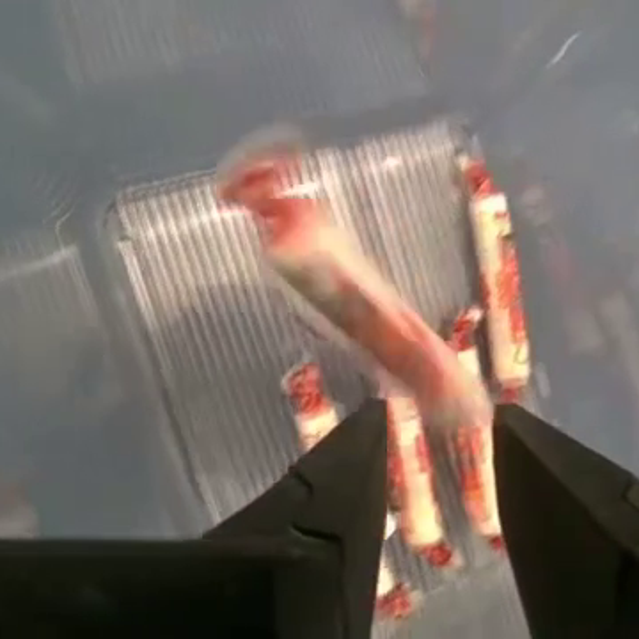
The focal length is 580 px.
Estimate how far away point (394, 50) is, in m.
0.196
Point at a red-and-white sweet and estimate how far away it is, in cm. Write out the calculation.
Location: (496, 247)
Edges: (479, 159), (517, 391)
Apparent size = sqrt((517 - 479)^2 + (391 - 159)^2) = 235 px
Physical size: about 8.2 cm
Distance = focal length * physical size / apparent size = 580 * 8.2 / 235 = 20.2 cm
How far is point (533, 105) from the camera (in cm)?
21.0
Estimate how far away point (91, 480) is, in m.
0.172
